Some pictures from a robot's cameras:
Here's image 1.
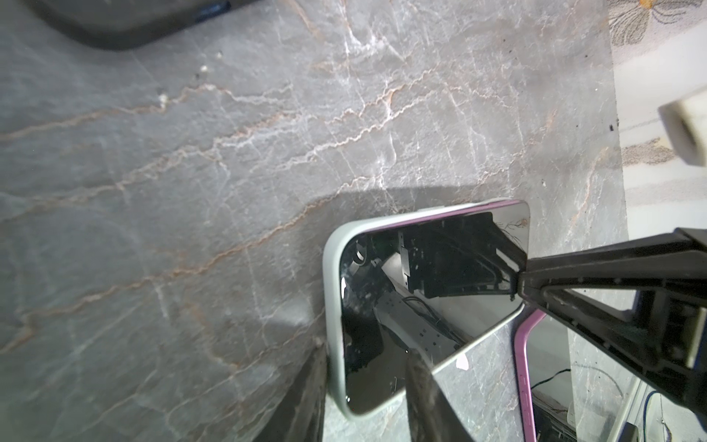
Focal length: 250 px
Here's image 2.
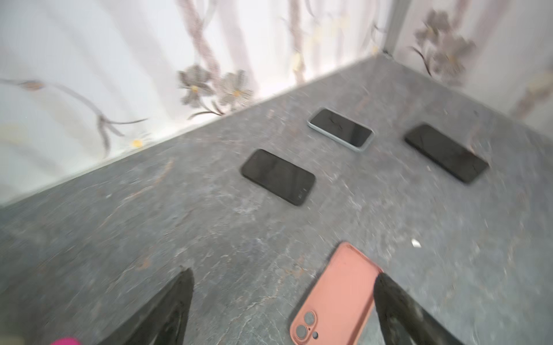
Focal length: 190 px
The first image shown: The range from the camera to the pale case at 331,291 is 93 mm.
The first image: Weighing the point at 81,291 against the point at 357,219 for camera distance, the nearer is the point at 81,291.
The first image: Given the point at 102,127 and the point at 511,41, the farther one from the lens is the point at 511,41.
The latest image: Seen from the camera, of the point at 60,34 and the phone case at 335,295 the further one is the point at 60,34.
